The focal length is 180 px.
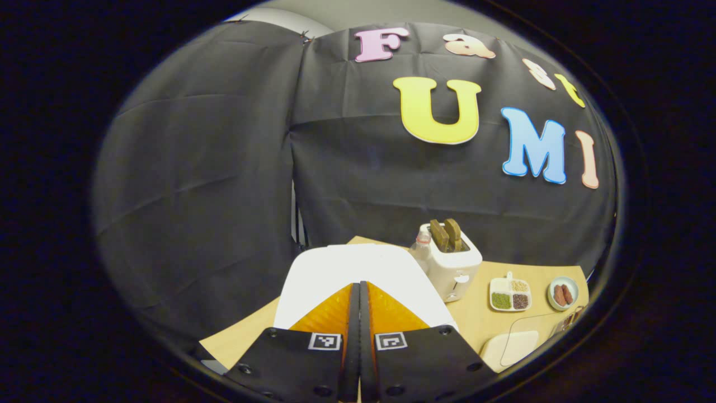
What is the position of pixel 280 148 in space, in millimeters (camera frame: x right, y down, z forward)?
(-363, -304, 746)

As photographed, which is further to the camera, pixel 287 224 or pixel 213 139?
pixel 287 224

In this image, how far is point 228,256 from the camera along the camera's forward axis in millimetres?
600

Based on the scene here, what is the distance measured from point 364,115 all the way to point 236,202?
67.0 centimetres

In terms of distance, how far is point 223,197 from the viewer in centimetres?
56.6

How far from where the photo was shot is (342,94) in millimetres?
644

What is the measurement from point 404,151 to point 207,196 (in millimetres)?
797

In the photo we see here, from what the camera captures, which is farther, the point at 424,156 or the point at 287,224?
the point at 287,224

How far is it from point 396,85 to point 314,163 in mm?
540

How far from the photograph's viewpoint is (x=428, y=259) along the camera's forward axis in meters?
0.400

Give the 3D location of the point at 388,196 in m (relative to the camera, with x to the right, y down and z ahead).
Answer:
(0.129, -0.044, 0.731)

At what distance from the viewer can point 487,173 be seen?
21.42 inches

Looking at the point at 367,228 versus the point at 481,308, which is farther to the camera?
the point at 367,228

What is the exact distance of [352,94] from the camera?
632 mm

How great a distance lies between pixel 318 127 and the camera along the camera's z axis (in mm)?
731

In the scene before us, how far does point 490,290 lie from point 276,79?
1305 millimetres

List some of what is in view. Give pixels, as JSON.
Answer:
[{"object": "white rice cooker", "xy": [341, 268]}]

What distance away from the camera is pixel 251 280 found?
693mm
